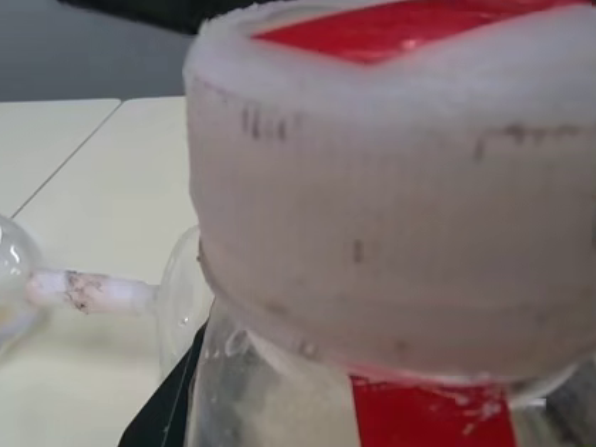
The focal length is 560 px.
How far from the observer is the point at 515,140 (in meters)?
0.080

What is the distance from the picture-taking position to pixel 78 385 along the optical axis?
0.812 ft

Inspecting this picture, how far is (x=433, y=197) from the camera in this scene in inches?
3.23

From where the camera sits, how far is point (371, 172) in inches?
3.24

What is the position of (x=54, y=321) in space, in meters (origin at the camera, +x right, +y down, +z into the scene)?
(-0.124, 0.050, 0.288)

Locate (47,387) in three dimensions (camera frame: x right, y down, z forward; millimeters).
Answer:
(-111, 73, 247)

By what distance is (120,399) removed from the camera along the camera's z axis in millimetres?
239

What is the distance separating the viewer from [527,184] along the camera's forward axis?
0.267ft

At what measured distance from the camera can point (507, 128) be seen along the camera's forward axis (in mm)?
80

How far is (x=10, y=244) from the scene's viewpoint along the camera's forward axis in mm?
257

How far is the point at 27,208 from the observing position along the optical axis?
41.1 cm

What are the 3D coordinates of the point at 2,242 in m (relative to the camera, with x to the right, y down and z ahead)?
(-0.132, 0.009, 0.256)
